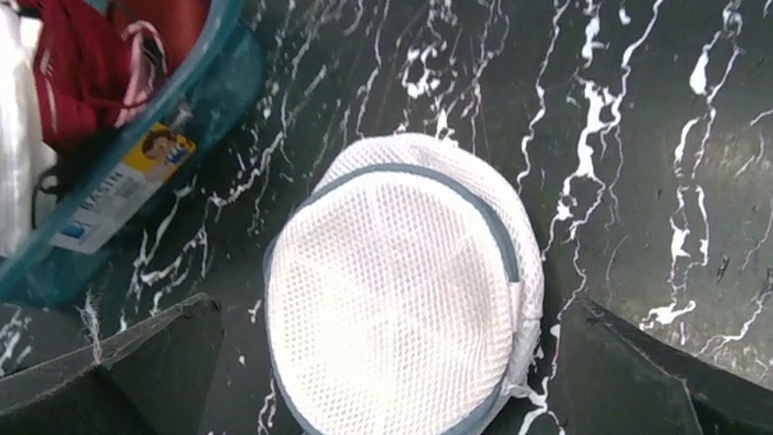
How far does the hand have to reach forward to get level with the bag near (402, 258)? Measure in inches. Round it. Answer: 5 inches
